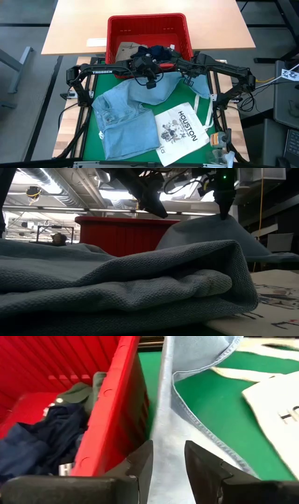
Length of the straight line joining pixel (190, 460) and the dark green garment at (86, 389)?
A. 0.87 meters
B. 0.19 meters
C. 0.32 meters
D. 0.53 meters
C.
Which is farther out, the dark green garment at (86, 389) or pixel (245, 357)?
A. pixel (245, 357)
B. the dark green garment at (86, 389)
A.
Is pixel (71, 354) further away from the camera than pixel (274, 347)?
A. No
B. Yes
A.
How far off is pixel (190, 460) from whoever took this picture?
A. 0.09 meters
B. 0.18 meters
A.
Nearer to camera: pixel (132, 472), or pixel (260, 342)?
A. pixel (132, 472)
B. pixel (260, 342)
A.
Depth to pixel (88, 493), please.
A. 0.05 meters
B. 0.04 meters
B.
